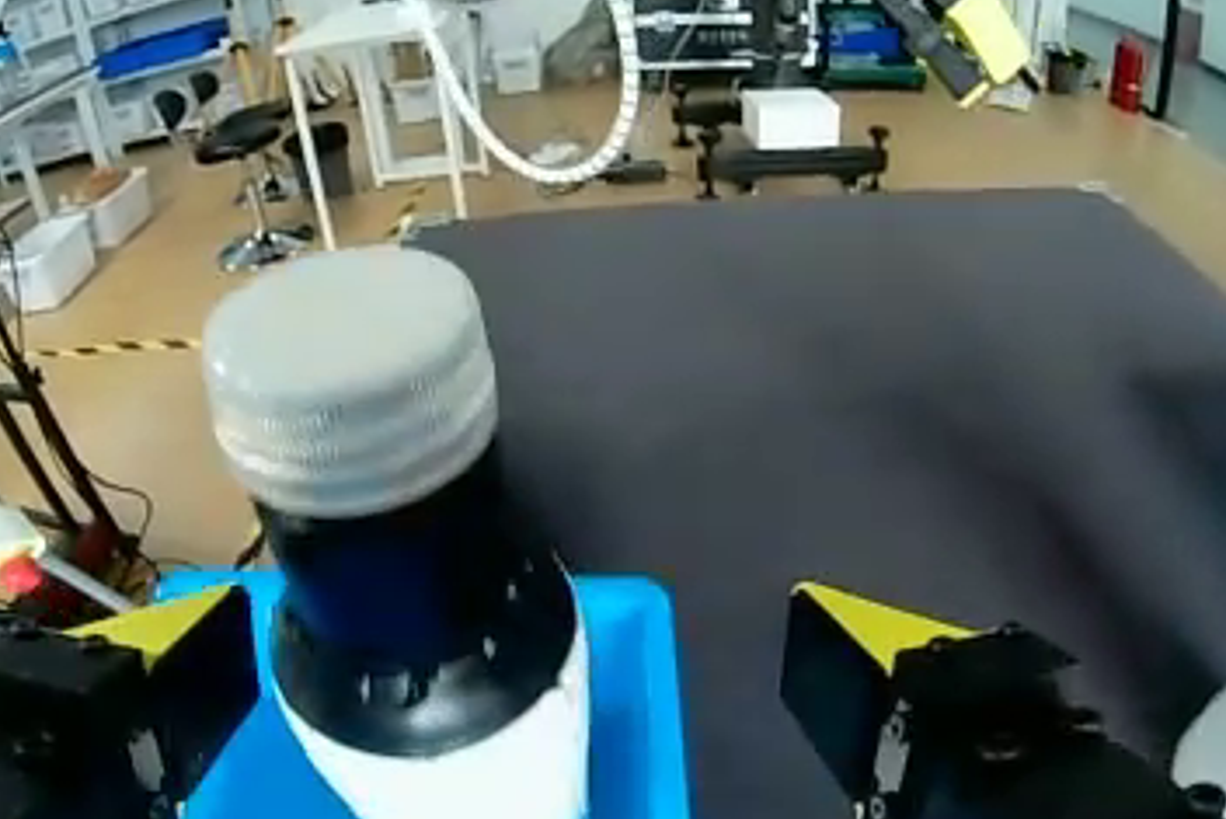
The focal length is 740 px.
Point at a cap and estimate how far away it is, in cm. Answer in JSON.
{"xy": [350, 364], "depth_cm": 8.6}
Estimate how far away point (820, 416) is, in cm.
37.2
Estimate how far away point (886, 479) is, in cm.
32.8
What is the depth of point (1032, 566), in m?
0.269
